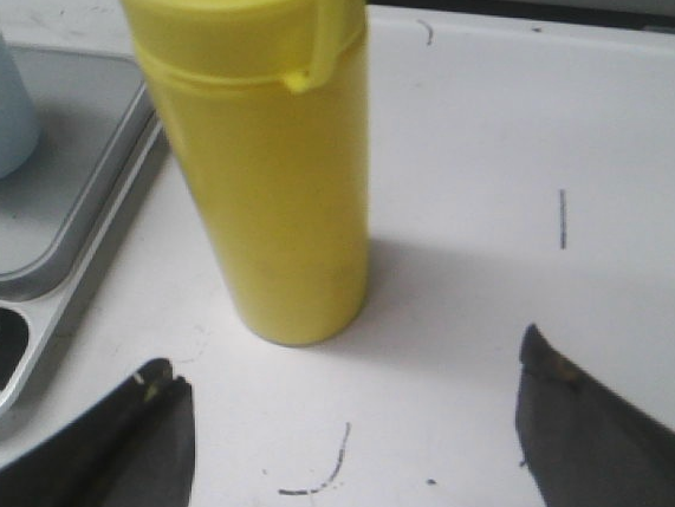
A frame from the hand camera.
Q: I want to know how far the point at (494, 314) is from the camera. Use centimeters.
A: about 25.8 centimeters
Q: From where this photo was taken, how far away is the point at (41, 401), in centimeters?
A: about 24.0 centimeters
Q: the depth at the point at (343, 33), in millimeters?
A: about 130 millimeters
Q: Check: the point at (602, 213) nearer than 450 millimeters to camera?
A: yep
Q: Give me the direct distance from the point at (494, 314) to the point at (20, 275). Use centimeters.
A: about 19.8 centimeters
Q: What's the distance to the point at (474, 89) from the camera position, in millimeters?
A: about 345 millimeters
